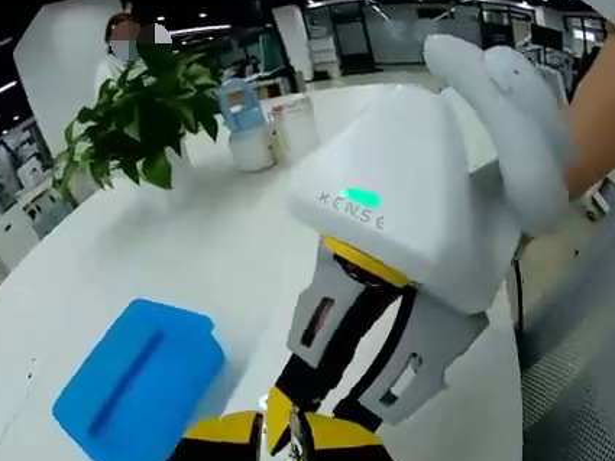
[request] How far from the camera would you say the potted plant at pixel (145,107) is? Use mm.
[reply] 442
[request] Please report the distance between the lens and point (439,211). Use mm.
[reply] 61
[request] I'm trying to figure out if point (232,265) or point (81,48) is closer to the camera. Which?
[reply] point (232,265)
[request] Let me know the depth of point (401,411). Use mm.
[reply] 110
[request] Point (81,48) to the potted plant at pixel (145,107), how far? Use mm.
[reply] 2378
[request] What distance separates point (115,169) from the camera? Use mm.
[reply] 472
[request] What's the z-distance of point (416,357) from the camera? Use mm.
[reply] 114
[request] If you stretched a string from point (374,318) straight to point (439,211), how long would it be? Use mm.
[reply] 91
